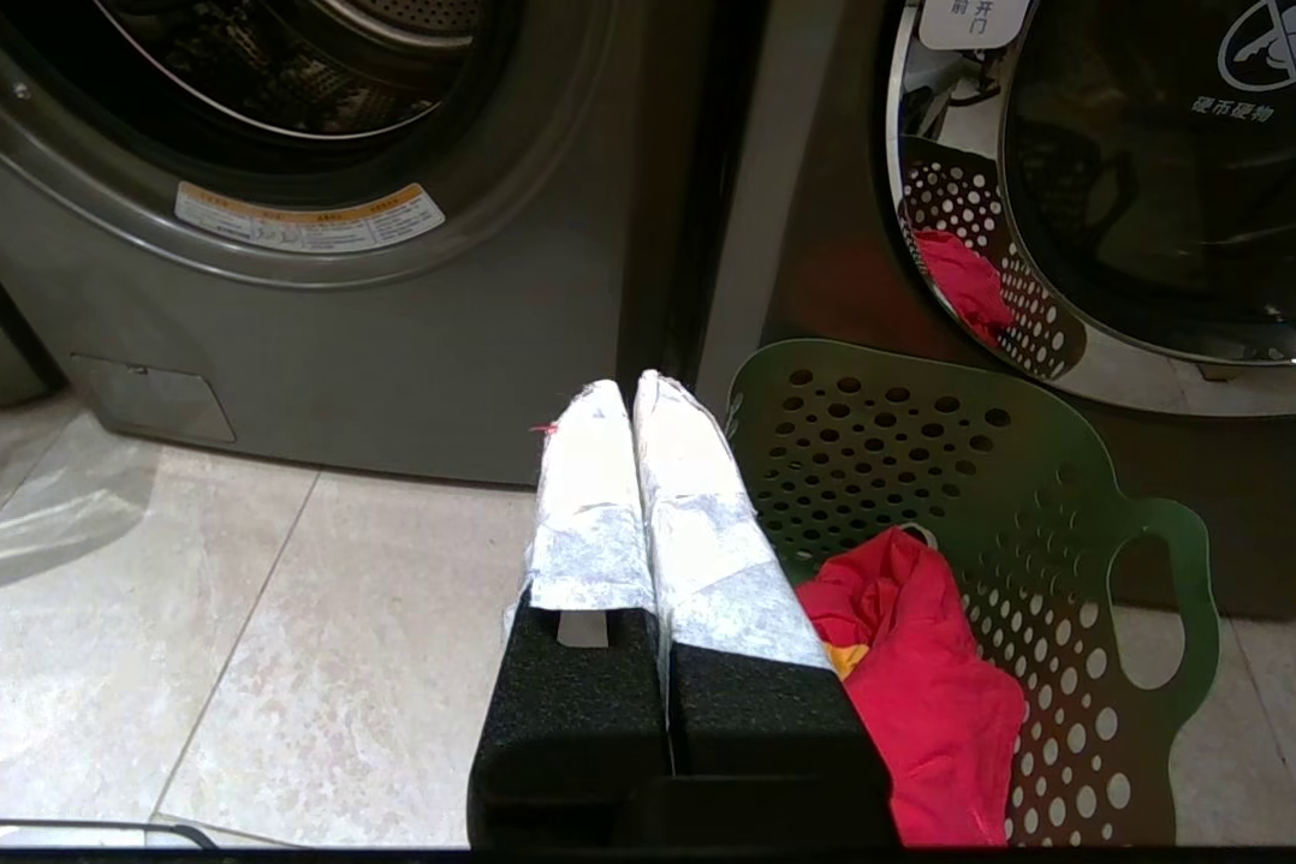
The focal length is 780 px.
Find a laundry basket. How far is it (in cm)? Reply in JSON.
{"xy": [1054, 480], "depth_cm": 62.5}
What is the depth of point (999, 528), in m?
0.688
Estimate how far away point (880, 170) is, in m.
0.517
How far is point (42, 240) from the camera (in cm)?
73.7
